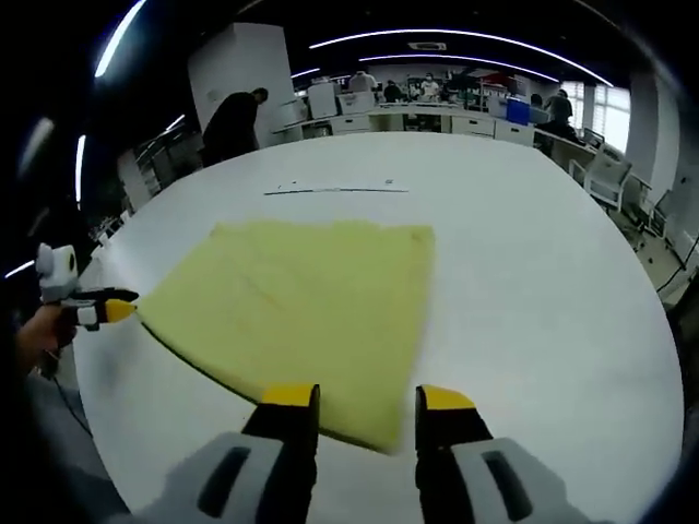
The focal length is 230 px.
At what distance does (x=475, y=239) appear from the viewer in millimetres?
239

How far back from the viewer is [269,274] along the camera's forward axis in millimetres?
232

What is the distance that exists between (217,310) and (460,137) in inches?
34.74

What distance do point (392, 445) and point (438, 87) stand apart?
621.0cm

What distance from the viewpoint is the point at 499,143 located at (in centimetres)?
61.6

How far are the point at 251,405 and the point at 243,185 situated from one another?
585 mm

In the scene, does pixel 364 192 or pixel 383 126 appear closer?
pixel 364 192

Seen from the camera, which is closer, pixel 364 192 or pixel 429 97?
pixel 364 192

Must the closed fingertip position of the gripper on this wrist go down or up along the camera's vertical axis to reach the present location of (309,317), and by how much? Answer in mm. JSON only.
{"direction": "up", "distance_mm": 23}

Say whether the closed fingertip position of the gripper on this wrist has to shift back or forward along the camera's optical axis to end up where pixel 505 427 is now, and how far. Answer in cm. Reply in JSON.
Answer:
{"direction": "back", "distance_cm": 2.5}

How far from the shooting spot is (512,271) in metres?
0.197

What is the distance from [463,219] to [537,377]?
210mm

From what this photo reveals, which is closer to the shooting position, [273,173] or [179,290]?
[179,290]

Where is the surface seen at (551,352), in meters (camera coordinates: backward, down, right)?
(-0.130, 0.059, 0.150)

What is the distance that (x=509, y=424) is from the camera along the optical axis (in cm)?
10.3

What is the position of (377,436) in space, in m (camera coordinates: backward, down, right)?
(-0.116, 0.096, 0.009)

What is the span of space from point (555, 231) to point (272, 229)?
1.328 ft

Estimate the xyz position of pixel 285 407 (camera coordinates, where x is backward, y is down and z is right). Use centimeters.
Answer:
(-8.0, 5.3, -3.1)

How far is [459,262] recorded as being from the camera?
216mm

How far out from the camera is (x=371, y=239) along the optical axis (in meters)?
0.255

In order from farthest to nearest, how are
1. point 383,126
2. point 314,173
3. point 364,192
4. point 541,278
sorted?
point 383,126 → point 314,173 → point 364,192 → point 541,278

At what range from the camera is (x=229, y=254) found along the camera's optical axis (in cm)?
27.6

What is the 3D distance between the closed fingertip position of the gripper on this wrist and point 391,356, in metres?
0.028

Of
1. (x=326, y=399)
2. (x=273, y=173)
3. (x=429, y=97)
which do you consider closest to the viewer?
(x=326, y=399)

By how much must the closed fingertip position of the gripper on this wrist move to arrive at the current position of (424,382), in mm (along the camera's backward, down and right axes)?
(-11, 14, 30)

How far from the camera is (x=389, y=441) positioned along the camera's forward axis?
112 millimetres

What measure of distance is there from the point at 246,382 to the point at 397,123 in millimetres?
4602
